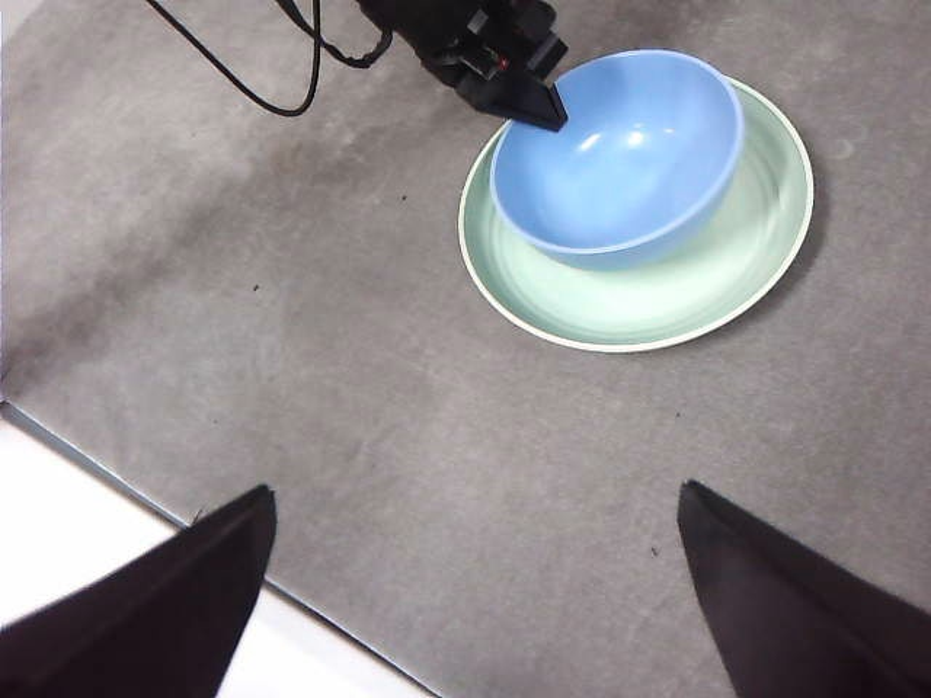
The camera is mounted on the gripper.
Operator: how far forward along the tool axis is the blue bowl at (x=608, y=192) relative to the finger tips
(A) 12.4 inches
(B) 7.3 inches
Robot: A
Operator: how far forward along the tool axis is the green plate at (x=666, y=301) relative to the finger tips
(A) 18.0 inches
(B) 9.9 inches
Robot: B
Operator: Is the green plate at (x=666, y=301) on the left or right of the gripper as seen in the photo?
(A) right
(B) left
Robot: A
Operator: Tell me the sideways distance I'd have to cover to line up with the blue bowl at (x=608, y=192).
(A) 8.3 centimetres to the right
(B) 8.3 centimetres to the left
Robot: A
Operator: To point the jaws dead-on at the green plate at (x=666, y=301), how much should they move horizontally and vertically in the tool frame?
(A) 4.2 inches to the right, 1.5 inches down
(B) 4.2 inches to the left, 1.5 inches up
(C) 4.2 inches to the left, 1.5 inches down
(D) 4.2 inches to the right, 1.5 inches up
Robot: A
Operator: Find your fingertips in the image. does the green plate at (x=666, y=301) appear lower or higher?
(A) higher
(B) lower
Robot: A
